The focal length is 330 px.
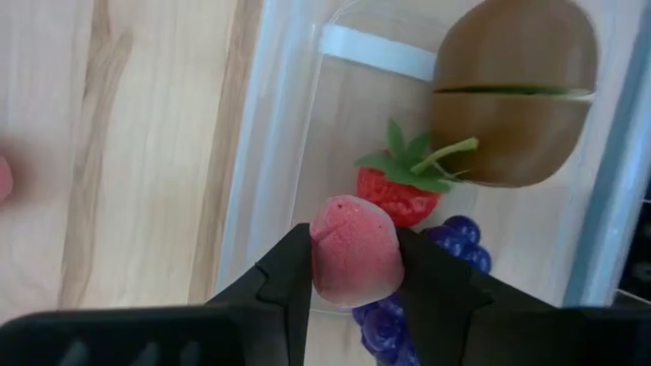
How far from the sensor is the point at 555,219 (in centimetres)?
16.1

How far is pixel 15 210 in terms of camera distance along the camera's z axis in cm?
12.0

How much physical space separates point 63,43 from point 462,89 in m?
0.14

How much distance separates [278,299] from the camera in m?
0.06

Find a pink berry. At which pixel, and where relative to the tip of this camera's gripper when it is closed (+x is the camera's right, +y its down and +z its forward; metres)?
(354, 252), offset (-0.003, -0.001, -0.022)

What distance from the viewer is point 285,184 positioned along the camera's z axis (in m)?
0.14

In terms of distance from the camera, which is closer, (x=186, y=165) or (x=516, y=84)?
(x=516, y=84)

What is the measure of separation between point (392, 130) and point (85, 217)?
0.12 metres

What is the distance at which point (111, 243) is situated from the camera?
5.00 inches

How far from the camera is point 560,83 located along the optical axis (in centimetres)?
10.0

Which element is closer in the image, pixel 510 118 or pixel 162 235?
pixel 510 118

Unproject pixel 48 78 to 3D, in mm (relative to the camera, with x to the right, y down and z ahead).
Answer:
(-100, -38, 117)

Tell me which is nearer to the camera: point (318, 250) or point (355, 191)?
point (318, 250)

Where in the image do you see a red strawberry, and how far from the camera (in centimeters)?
(400, 193), 11.3 centimeters

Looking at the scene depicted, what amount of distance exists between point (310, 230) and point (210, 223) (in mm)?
56

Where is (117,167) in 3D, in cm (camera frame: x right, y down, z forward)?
(-8.0, -0.7, 12.4)

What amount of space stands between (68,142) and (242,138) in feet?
0.21

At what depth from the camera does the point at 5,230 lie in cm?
12.0

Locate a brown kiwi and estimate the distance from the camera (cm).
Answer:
(514, 92), 10.5 cm

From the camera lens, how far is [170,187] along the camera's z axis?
0.420 feet
